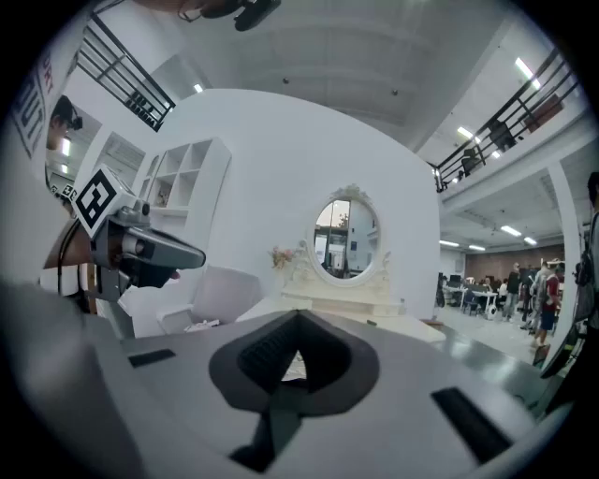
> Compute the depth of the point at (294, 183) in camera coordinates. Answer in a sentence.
The camera depth at the point at (294, 183) is 1.026 meters.
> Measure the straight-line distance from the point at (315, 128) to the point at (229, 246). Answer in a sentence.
Measured point to point, the point at (315, 128) and the point at (229, 246) are 1.266 meters apart.
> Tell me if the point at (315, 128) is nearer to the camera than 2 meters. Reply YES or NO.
YES
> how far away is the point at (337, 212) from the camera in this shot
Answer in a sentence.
The camera is separated from the point at (337, 212) by 0.980 meters.
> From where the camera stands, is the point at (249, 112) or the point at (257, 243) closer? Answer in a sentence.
Comparing the point at (249, 112) with the point at (257, 243), the nearer to the camera is the point at (257, 243).
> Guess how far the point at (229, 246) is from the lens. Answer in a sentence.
The photo places the point at (229, 246) at a depth of 1.014 meters.
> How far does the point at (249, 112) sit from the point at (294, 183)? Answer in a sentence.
The estimated distance from the point at (249, 112) to the point at (294, 183) is 1.112 meters.
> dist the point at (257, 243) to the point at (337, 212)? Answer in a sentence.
The segment joining the point at (257, 243) and the point at (337, 212) has a length of 0.614 meters.
